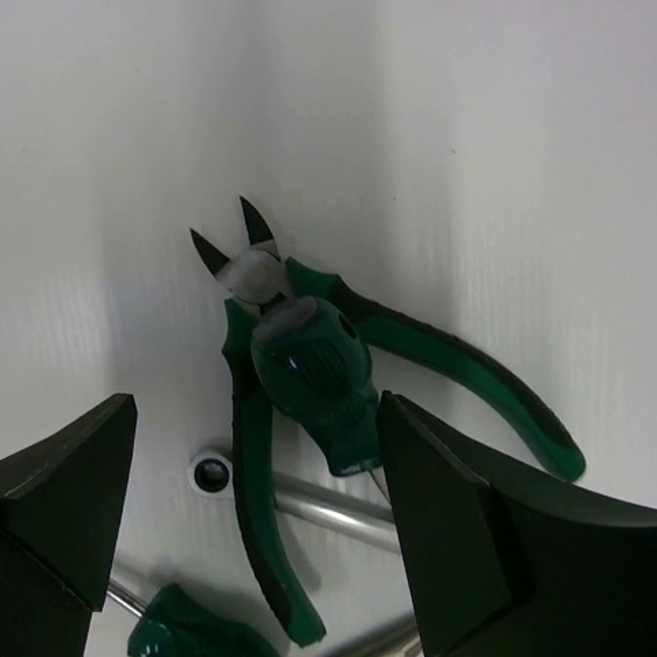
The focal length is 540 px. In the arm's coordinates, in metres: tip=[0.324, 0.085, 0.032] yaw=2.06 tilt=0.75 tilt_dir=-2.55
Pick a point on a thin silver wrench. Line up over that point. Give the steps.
Thin silver wrench: pixel (344, 504)
Spot straight below the gripper: (264, 389)
Gap right in the picture ≈ 0.028 m
Gap up in the picture ≈ -0.045 m
Picture right, in the arm's axes = (cos(yaw), sin(yaw)) = (cos(2.06), sin(2.06)) = (-0.470, 0.883)
Picture up, in the arm's axes = (-sin(yaw), cos(yaw)) = (-0.883, -0.470)
Move = gap right × picture right + gap up × picture up = 0.028 × (-0.470, 0.883) + (-0.045) × (-0.883, -0.470) = (0.027, 0.046) m
New position = tip + move = (0.324, 0.085) + (0.027, 0.046) = (0.351, 0.131) m
Length of the move = √(0.027² + 0.046²) = 0.053 m
Already lined up (within 0.02 m)? 0.053 ≥ 0.02, so no
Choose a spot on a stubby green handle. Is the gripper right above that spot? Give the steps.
Stubby green handle: pixel (316, 377)
Spot straight below the gripper: (264, 389)
Gap right in the picture ≈ 0.018 m
Gap up in the picture ≈ 0.010 m
Picture right, in the arm's axes = (cos(yaw), sin(yaw)) = (cos(2.06), sin(2.06)) = (-0.470, 0.883)
Picture up, in the arm's axes = (-sin(yaw), cos(yaw)) = (-0.883, -0.470)
Move = gap right × picture right + gap up × picture up = 0.018 × (-0.470, 0.883) + 0.010 × (-0.883, -0.470) = (-0.017, 0.011) m
New position = tip + move = (0.324, 0.085) + (-0.017, 0.011) = (0.307, 0.096) m
Length of the move = √((-0.017)² + 0.011²) = 0.02025 m
Lined up (within 0.02 m)? 0.02025 ≥ 0.02, so no
